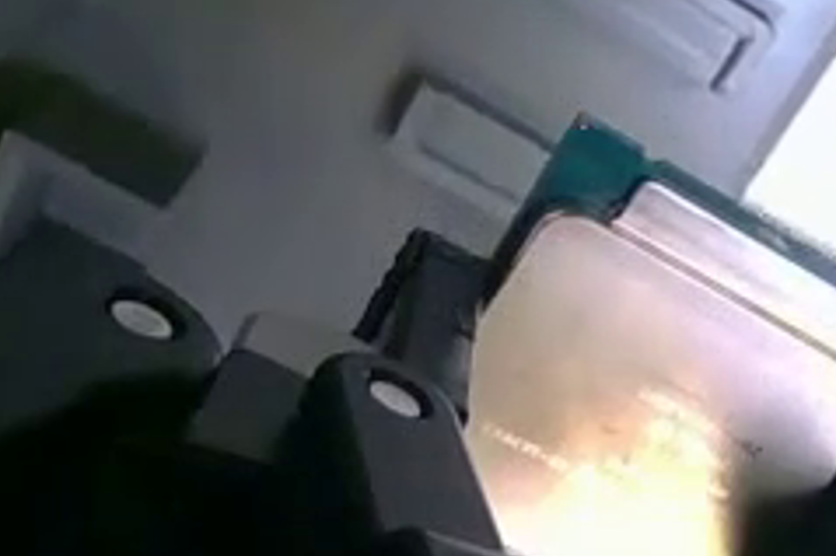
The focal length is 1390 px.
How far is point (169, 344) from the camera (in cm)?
10.5
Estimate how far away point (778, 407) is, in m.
0.14
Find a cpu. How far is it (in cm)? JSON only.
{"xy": [662, 407], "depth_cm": 13.4}
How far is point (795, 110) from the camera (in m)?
0.30
